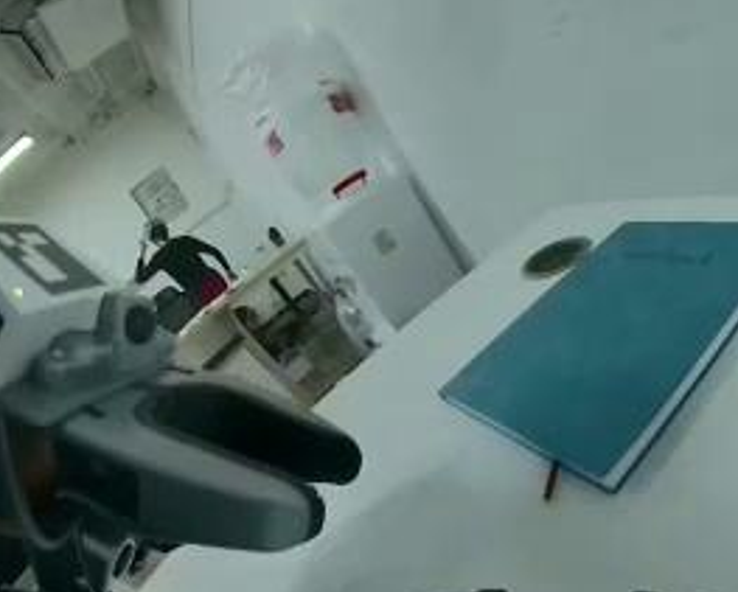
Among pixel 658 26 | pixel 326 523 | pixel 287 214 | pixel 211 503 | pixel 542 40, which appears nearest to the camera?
pixel 211 503

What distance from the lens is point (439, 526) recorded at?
0.189 meters

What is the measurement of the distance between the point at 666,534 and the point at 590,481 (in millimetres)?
41

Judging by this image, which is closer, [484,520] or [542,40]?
[484,520]

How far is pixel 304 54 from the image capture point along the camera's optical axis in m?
1.207

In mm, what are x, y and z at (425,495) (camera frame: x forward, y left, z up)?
(215, -24, -106)

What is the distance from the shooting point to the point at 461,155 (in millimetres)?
979

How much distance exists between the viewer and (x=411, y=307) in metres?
1.316

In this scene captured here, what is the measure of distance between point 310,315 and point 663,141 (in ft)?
13.586

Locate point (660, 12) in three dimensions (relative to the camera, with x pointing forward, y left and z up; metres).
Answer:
(0.392, -0.298, 0.362)

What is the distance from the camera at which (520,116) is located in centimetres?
72.4

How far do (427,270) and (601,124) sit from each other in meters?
0.788

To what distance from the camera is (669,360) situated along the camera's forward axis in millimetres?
159

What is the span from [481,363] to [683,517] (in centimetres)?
17.1

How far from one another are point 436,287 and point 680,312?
1.150 m

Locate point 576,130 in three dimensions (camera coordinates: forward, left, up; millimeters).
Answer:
(619, -305, 280)

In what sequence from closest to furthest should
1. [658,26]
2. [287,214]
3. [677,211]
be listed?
[677,211]
[658,26]
[287,214]

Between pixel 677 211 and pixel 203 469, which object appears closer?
pixel 203 469

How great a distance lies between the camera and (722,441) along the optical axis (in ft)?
0.385

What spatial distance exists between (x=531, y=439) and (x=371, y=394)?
197mm

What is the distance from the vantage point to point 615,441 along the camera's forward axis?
0.474ft

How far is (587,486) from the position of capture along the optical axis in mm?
147

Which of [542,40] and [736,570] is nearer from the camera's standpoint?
[736,570]
